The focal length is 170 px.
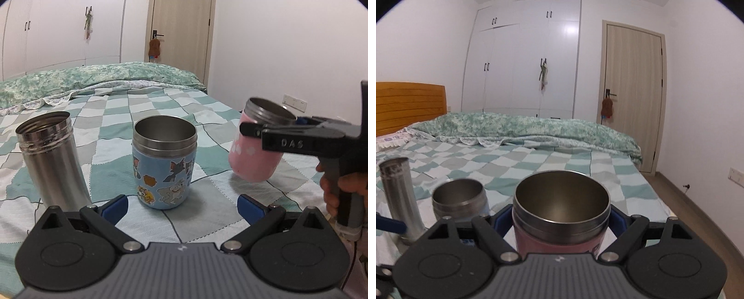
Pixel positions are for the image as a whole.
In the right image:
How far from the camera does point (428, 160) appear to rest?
0.611 m

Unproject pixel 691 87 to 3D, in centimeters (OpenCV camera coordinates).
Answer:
(139.6, -84.6, 129.3)

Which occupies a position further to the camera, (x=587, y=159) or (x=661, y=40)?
(x=661, y=40)

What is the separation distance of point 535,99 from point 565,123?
1.242 metres

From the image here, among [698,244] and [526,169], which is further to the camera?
[526,169]

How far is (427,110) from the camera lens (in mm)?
1450

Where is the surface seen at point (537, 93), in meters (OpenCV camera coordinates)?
(-0.302, -0.927, 2.054)

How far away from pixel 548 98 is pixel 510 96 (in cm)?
53.6

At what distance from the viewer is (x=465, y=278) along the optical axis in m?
0.041

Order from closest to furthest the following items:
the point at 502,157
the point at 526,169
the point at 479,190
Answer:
the point at 479,190, the point at 526,169, the point at 502,157

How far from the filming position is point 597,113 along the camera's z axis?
6.716ft

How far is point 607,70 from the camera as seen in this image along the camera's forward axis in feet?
6.125

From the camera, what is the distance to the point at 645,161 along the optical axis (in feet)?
7.006

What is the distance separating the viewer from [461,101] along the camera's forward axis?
2199 millimetres

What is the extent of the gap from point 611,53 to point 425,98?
2.345 metres

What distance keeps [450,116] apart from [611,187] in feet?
4.510

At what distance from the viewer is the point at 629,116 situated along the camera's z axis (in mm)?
2004
